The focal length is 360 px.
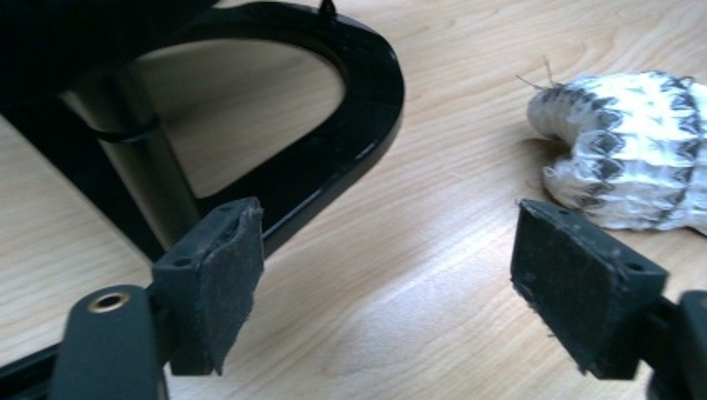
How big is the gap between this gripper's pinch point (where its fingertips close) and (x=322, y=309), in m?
0.054

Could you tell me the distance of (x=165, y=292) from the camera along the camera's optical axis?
6.6cm

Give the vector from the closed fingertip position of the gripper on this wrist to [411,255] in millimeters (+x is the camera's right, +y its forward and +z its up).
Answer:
(16, 51, -18)

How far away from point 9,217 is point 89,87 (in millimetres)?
146

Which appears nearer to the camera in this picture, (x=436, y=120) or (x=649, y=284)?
(x=649, y=284)

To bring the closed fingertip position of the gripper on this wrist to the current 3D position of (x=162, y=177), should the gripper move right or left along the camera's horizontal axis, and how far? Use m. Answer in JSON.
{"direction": "left", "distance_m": 0.065}

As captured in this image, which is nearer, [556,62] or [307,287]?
[307,287]

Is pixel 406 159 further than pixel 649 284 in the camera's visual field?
Yes

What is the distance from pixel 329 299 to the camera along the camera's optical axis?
0.149m

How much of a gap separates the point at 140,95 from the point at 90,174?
0.118 metres

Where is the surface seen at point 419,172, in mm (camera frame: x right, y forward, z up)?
(36, 202, 16)

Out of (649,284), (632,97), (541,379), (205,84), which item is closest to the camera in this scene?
(649,284)

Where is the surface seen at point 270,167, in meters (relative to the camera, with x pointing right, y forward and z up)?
(-0.042, 0.186, 0.017)

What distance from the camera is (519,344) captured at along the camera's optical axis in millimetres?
137

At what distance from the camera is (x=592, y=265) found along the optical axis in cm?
6.8

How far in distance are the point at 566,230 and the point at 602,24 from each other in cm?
39.0

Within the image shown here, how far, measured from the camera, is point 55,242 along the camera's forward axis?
0.539ft

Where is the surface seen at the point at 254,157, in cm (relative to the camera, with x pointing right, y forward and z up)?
(-5.7, 20.7, 2.5)

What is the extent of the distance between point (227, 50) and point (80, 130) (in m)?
0.140

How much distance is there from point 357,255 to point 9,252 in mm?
155

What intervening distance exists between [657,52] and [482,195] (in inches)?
10.35

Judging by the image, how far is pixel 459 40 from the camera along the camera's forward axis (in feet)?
1.059

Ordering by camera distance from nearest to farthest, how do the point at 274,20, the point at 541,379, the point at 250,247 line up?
1. the point at 250,247
2. the point at 541,379
3. the point at 274,20

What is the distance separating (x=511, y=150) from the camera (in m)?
0.216

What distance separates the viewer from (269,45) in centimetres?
30.8

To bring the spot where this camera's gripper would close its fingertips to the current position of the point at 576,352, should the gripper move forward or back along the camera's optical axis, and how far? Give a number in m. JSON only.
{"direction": "back", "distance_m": 0.040}

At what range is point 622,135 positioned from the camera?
6.13 inches
